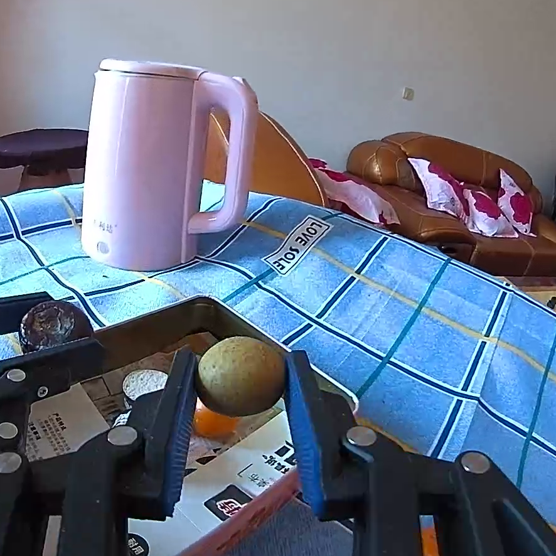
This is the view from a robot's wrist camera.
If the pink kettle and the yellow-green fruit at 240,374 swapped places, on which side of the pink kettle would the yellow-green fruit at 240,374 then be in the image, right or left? left
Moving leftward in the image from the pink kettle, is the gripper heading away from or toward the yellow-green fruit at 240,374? away from
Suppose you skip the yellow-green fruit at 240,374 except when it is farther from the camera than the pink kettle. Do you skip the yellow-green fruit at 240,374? yes
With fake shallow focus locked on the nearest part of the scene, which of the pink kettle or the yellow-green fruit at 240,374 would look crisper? the yellow-green fruit
